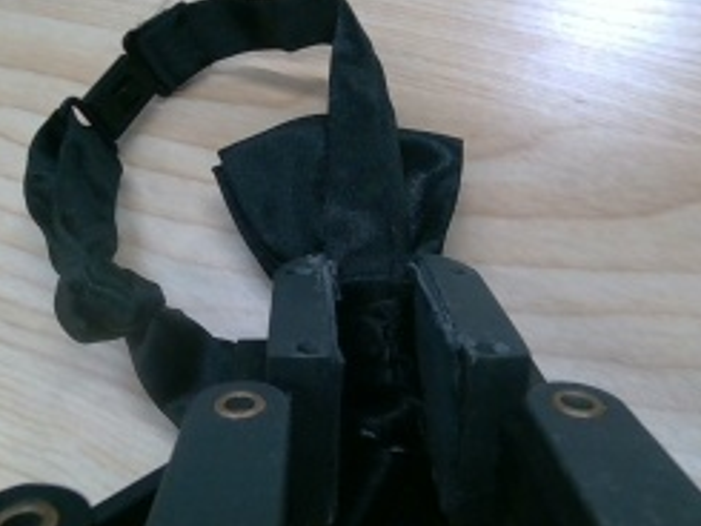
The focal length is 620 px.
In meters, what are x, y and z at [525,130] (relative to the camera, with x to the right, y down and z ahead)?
(0.038, -0.029, 0.139)

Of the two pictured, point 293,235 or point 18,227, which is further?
point 18,227

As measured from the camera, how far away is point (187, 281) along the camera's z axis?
0.402 ft

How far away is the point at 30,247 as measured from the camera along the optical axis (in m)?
0.125

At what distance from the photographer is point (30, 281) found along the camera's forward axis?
0.124m

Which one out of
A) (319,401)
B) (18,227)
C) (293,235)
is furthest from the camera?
(18,227)

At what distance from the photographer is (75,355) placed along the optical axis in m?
0.116

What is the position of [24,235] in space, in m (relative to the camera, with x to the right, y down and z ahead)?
(-0.069, -0.006, 0.128)

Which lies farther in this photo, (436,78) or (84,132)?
(436,78)

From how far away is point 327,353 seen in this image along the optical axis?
7.5 cm

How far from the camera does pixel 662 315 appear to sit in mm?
117

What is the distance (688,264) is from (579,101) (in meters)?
0.044

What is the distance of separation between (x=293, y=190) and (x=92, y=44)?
0.277ft

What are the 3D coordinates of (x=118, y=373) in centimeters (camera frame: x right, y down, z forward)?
(-4.3, 2.0, 11.2)

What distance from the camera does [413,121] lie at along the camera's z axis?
0.141 m

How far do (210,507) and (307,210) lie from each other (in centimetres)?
6.3

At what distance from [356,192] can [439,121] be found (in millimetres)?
47

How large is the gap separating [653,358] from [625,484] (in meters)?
0.062

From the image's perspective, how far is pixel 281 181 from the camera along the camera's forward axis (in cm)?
11.0

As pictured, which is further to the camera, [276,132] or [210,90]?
[210,90]

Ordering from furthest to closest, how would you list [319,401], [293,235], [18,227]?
[18,227] > [293,235] > [319,401]

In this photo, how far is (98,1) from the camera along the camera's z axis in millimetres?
165

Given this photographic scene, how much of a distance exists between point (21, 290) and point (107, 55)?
66 mm
